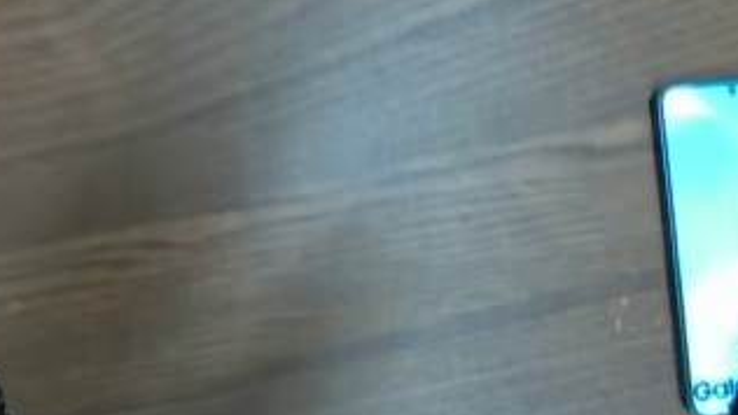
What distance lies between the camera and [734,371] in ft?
1.169

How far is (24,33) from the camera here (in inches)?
12.92

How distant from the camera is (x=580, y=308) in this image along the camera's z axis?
0.357 metres

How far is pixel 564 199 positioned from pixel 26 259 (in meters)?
0.241

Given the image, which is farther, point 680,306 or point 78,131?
point 680,306

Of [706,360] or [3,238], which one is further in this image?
[706,360]

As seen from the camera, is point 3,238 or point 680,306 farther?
point 680,306

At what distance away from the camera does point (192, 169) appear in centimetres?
33.7

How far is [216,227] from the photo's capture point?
338mm

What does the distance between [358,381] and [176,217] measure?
109 mm

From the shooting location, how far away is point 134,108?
33.4 cm

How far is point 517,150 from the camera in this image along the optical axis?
35.2 centimetres

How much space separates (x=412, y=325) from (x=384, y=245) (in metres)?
0.038

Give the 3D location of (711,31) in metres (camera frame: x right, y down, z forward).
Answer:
(0.167, -0.086, 0.361)

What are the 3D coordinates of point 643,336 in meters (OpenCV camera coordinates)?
(0.129, 0.061, 0.360)

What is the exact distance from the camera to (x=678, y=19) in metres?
0.359

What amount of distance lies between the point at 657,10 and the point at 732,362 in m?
0.170

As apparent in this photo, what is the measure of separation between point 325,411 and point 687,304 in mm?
174

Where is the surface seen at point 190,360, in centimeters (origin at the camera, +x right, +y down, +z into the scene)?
(-7.8, 6.6, 33.9)

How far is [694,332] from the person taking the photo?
35.5cm

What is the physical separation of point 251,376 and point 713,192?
0.752ft
